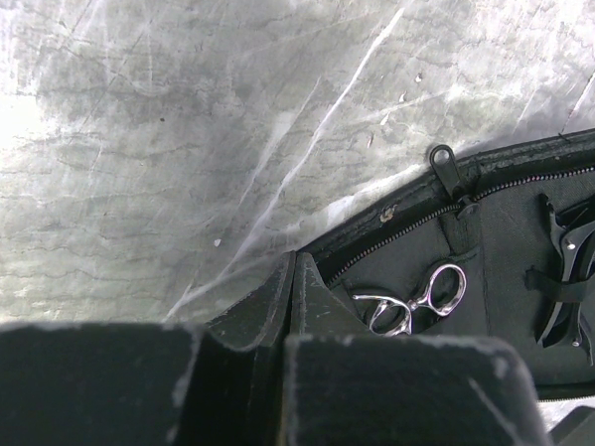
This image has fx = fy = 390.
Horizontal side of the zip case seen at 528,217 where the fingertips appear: left
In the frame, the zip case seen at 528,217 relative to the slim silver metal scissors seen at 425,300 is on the right.
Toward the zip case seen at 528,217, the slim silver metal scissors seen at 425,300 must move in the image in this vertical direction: up.
